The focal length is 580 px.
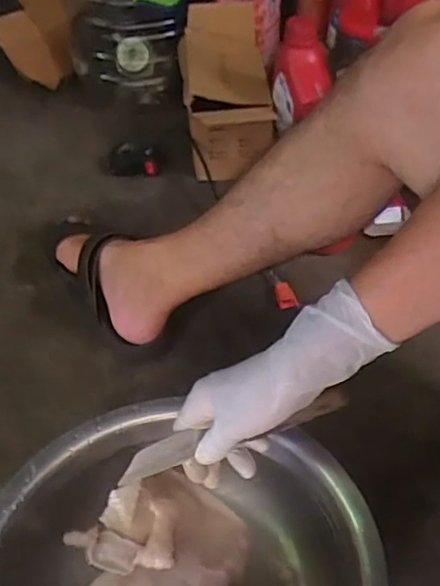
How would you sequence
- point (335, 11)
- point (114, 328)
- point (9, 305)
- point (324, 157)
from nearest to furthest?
point (324, 157)
point (114, 328)
point (9, 305)
point (335, 11)

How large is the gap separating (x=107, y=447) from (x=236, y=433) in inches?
6.99

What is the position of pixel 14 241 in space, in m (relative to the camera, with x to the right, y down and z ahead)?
(-0.295, -0.069, 0.900)

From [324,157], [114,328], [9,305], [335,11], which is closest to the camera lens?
[324,157]

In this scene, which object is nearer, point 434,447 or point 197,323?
point 434,447

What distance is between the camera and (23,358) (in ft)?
2.461

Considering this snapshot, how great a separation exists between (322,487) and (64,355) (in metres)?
0.374

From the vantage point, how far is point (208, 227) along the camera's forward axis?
0.635 metres

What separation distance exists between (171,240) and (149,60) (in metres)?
0.567

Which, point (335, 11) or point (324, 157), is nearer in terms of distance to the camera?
point (324, 157)

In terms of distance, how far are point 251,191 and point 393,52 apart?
18.5 cm

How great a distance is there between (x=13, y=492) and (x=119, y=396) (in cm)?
21.6

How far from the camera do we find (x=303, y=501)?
0.562 meters

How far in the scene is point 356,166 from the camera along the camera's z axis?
52.0cm

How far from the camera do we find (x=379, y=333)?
0.405m

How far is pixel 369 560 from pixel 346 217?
1.020 ft

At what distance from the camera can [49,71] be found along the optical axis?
1241 millimetres

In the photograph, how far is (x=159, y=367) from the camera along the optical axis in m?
0.731

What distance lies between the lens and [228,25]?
3.508 feet

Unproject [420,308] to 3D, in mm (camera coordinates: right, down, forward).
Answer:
(140, 12, 397)

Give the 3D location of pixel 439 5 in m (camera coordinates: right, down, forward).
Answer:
(0.167, -0.214, 0.458)

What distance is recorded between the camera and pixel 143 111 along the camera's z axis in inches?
46.72

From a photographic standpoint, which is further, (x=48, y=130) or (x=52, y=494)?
(x=48, y=130)
